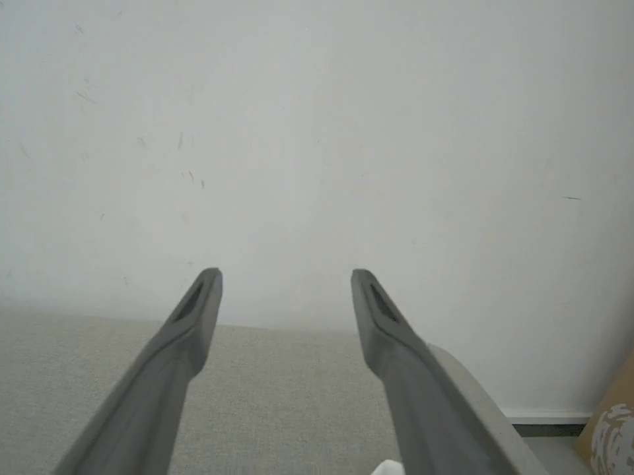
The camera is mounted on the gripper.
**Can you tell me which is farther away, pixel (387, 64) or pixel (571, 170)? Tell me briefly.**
I'd go with pixel (571, 170).

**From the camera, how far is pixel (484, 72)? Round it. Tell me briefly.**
Close to 49 cm.

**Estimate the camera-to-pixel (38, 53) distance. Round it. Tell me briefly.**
Its depth is about 41 cm.

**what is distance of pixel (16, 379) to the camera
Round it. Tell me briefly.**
Estimated at 31 cm.

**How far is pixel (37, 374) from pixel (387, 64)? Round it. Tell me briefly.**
Best guess: 59 cm.

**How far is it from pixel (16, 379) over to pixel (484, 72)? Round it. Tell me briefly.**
Roughly 71 cm in a straight line.

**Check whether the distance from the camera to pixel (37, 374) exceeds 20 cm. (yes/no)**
yes

